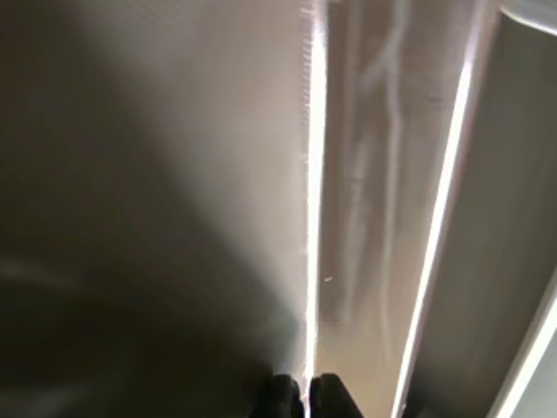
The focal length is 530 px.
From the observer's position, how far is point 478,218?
13.5cm

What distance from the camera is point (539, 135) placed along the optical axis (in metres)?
0.11

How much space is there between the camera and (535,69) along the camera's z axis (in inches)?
4.05

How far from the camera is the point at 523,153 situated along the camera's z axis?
0.11 meters

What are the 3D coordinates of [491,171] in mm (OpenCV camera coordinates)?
(51, -9, 125)

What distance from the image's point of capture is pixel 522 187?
0.12m

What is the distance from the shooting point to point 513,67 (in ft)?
0.35

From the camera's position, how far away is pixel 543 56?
100mm

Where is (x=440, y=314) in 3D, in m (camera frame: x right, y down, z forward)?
(0.053, 0.034, 0.168)

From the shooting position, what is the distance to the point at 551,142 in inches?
4.08

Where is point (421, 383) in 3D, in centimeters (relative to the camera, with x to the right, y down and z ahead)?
(5.4, 6.5, 19.6)

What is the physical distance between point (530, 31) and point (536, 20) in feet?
0.05

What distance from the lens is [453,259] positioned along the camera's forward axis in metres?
0.15
